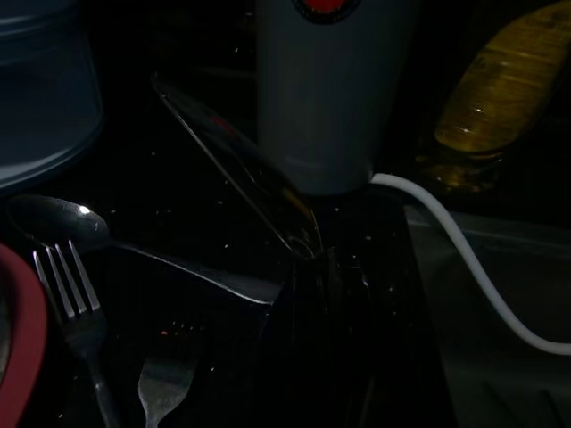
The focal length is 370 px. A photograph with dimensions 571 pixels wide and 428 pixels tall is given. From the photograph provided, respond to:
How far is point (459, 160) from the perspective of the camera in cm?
34.8

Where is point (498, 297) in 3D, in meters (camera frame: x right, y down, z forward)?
(0.181, 0.076, 0.310)

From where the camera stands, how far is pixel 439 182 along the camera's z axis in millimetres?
358

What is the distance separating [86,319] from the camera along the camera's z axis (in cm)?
19.9

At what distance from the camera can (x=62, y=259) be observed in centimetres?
21.9

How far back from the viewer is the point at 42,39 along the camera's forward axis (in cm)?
24.8

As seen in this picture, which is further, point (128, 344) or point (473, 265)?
point (473, 265)

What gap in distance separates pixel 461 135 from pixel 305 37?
19.4 cm

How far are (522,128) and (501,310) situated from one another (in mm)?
164

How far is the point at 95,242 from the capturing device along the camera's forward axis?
241 millimetres

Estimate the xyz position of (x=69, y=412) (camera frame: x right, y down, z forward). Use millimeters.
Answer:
(-101, 93, 163)

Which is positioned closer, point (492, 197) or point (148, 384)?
point (148, 384)

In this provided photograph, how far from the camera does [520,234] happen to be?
338mm

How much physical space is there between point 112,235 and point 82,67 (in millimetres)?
161

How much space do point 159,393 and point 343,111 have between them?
20.9 centimetres

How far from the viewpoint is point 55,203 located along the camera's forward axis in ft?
0.820

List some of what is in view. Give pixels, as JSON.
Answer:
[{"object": "spoon", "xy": [236, 165]}]

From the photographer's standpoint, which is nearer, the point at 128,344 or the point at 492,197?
the point at 128,344
